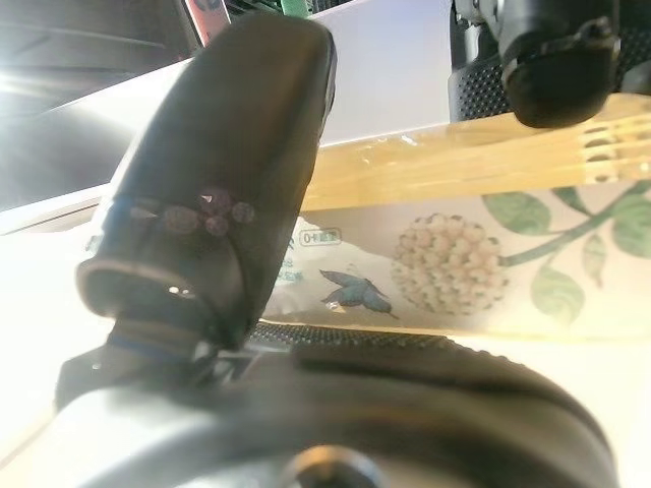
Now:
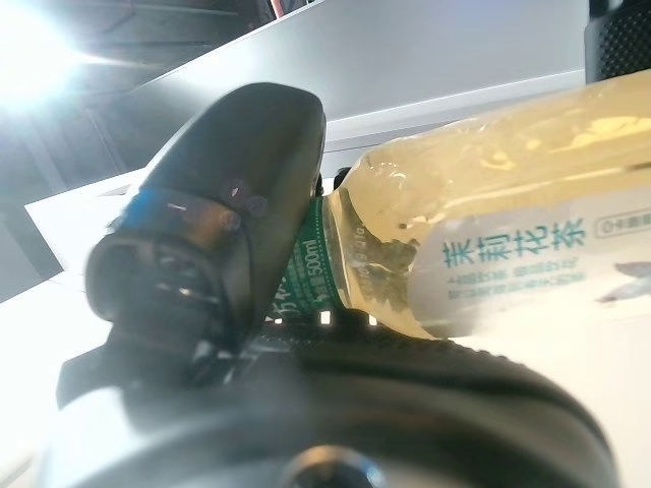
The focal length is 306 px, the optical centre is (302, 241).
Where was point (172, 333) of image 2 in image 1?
moved
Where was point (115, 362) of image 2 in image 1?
moved
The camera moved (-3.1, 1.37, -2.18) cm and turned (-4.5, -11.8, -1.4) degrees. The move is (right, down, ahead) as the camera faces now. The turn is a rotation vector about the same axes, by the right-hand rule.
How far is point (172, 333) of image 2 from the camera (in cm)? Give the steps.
Same point in image 1: it moved, so can't triangulate
Estimated depth ≈ 5.2 cm
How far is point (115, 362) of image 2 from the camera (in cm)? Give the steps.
Same point in image 1: it moved, so can't triangulate
Estimated depth ≈ 5.2 cm
